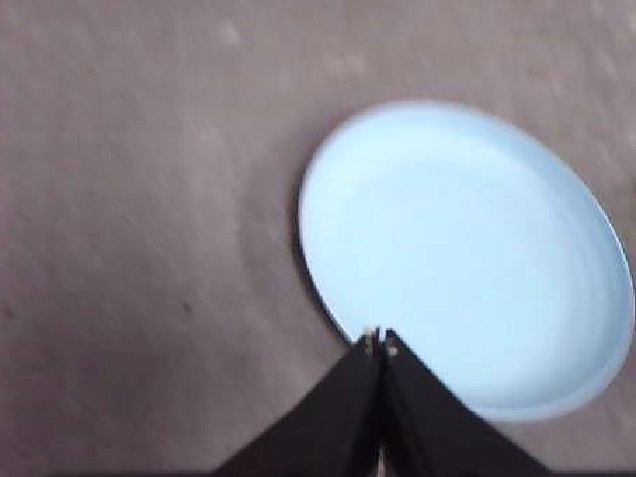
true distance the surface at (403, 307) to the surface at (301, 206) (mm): 77
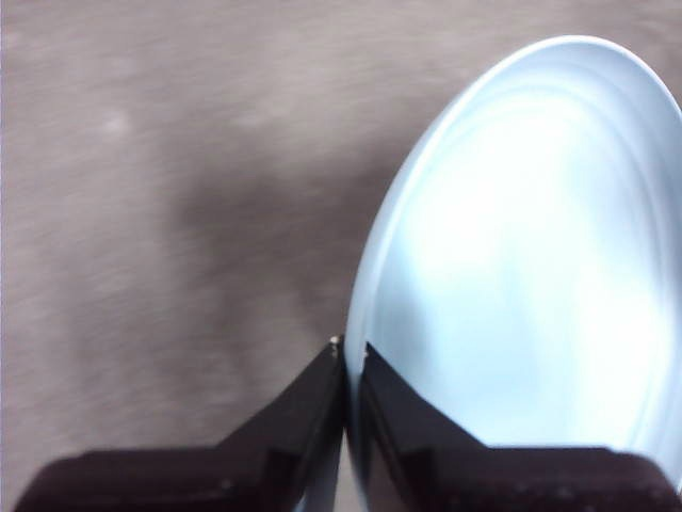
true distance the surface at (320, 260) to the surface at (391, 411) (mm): 159
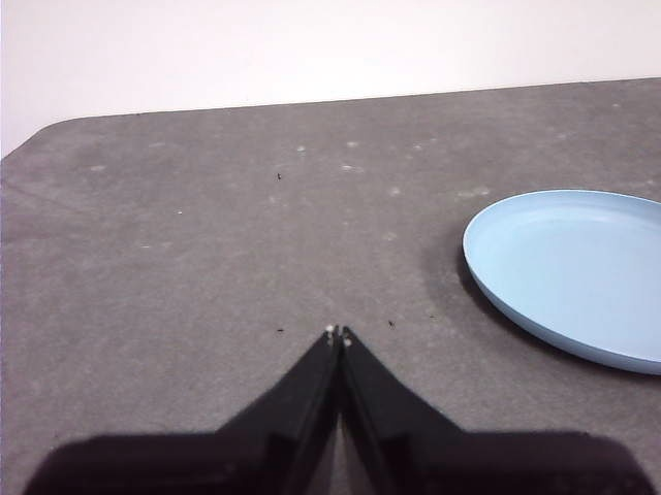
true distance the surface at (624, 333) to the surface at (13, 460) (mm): 344
